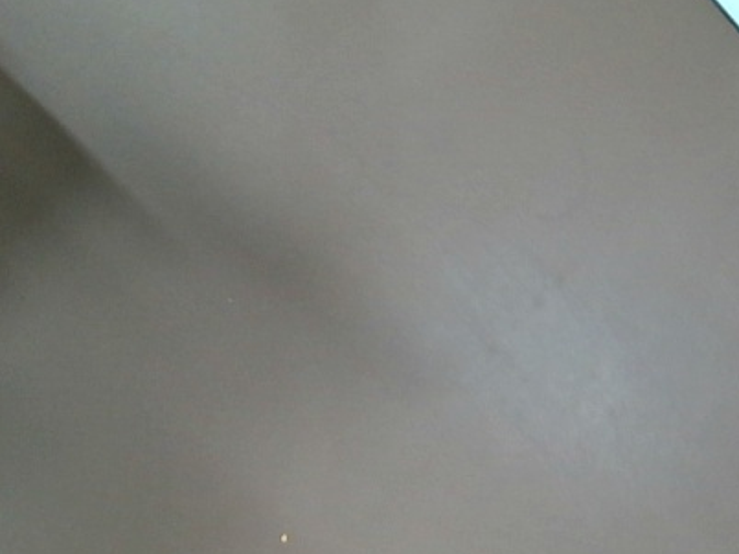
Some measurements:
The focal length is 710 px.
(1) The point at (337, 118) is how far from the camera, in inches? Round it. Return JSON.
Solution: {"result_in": 20}
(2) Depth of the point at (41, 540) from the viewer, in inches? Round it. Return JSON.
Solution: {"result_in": 20}
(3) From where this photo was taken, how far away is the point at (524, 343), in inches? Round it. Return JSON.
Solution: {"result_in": 20}
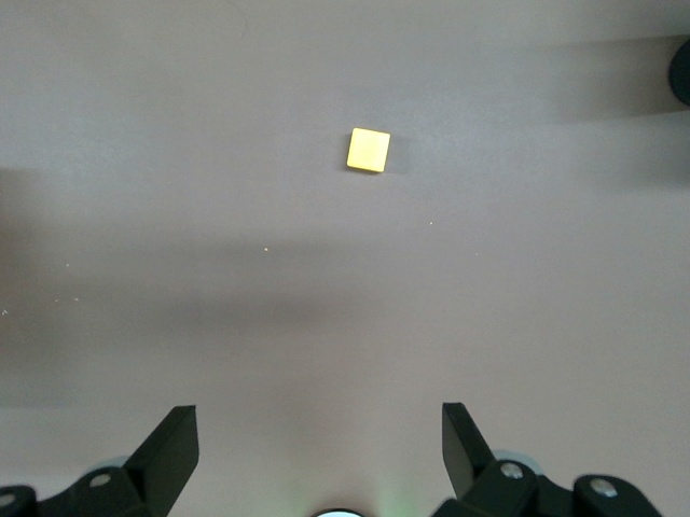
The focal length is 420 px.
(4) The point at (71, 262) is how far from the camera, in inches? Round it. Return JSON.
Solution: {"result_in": 25}
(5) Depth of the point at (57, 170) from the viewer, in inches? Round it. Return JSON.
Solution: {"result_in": 24}
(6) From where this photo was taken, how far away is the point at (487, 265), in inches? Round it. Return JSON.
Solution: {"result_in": 24}
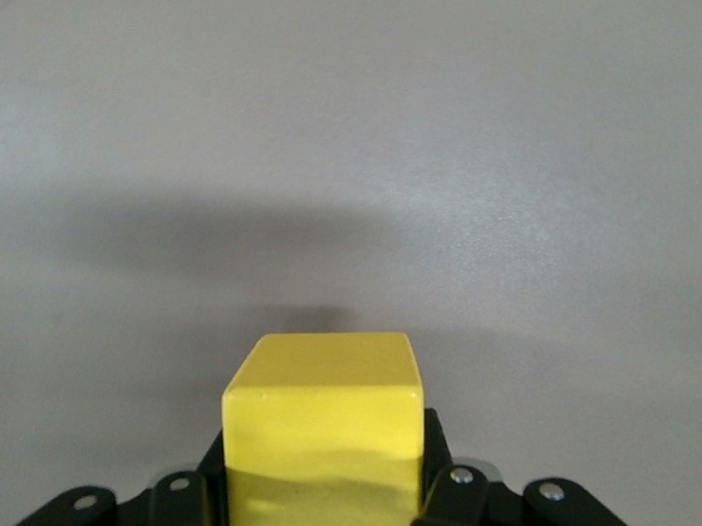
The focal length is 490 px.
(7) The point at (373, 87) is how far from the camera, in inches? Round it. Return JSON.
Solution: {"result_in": 8}
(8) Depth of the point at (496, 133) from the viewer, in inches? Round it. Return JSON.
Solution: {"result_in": 8}
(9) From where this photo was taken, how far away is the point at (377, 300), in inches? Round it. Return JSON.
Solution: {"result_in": 9}
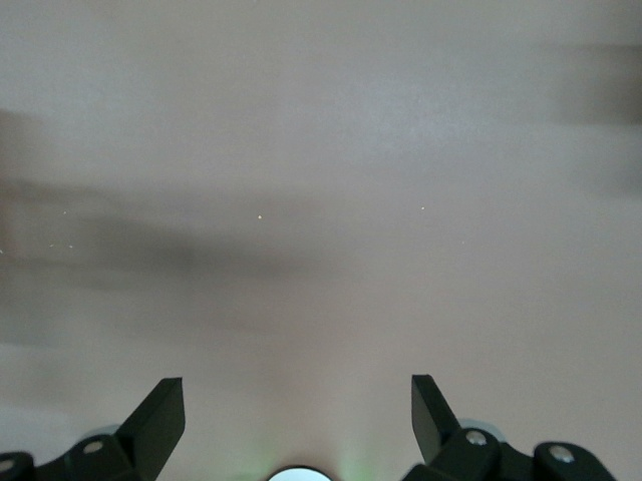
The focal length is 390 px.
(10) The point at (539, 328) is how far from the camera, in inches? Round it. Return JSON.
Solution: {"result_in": 24}
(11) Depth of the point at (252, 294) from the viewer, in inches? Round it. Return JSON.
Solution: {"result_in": 25}
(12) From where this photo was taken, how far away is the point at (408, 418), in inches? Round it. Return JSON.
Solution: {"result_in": 26}
